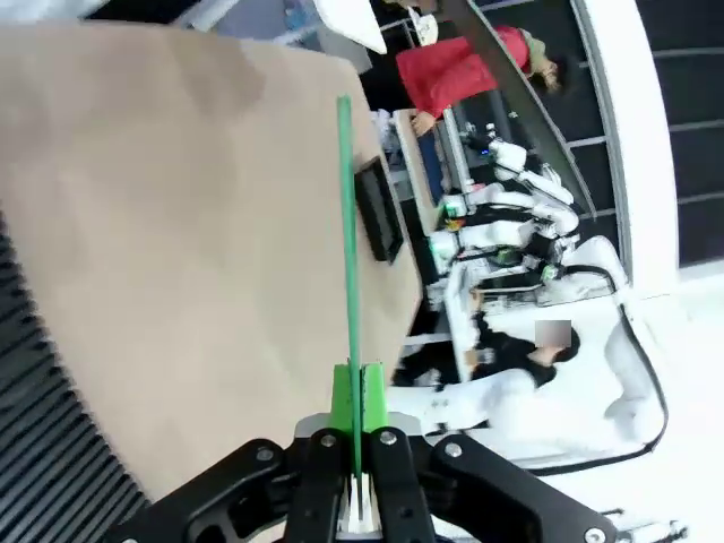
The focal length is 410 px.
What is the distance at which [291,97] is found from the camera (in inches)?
21.27

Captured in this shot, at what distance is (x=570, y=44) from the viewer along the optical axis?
11.419 ft

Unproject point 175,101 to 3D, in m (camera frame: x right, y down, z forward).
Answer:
(-0.169, -0.161, 0.324)

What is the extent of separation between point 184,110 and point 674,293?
5.291 metres

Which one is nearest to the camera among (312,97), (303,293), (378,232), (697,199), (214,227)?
(214,227)

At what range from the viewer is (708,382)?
2594 millimetres

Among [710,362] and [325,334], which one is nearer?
[325,334]

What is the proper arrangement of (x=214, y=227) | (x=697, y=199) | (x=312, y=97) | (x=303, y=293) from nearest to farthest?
(x=214, y=227), (x=303, y=293), (x=312, y=97), (x=697, y=199)

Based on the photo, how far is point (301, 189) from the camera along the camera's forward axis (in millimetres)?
525

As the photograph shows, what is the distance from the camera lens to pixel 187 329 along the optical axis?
30.5cm

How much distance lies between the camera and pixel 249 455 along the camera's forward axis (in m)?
0.098

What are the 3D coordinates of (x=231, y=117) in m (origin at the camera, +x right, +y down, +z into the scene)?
(-0.140, -0.172, 0.403)

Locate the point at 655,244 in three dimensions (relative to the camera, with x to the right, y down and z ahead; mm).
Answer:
(3392, -379, 3872)

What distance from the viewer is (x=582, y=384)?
3352mm

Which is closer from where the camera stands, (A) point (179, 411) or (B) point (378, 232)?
(A) point (179, 411)

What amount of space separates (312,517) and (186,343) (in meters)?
0.255

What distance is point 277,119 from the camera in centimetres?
49.5

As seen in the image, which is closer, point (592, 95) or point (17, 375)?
point (17, 375)

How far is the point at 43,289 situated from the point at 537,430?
885 mm

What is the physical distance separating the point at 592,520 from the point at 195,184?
36.2cm

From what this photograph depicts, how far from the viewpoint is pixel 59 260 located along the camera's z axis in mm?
206

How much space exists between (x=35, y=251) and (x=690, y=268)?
573.3 cm

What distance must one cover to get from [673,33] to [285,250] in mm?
4998
